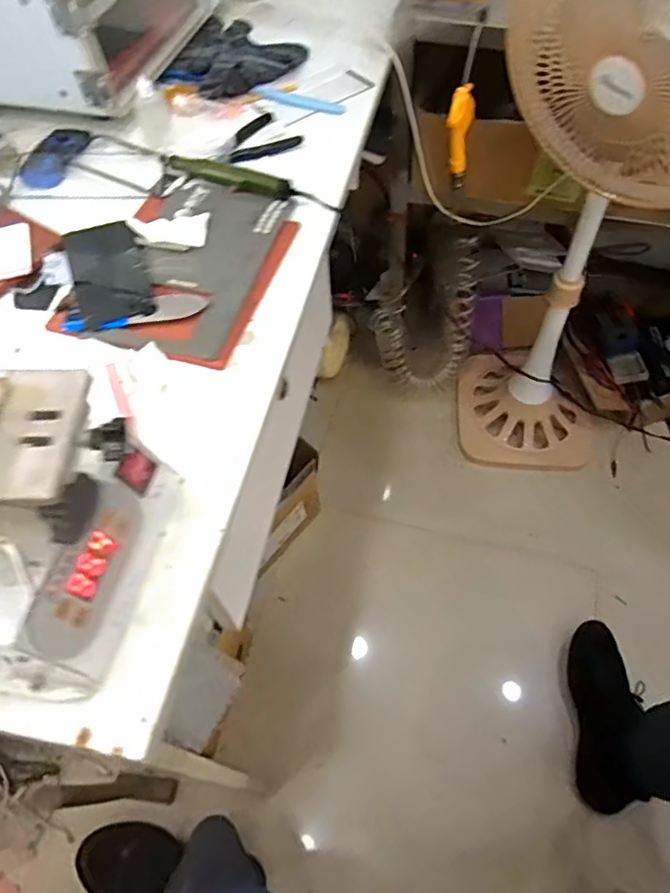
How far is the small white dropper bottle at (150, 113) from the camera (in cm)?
65.9
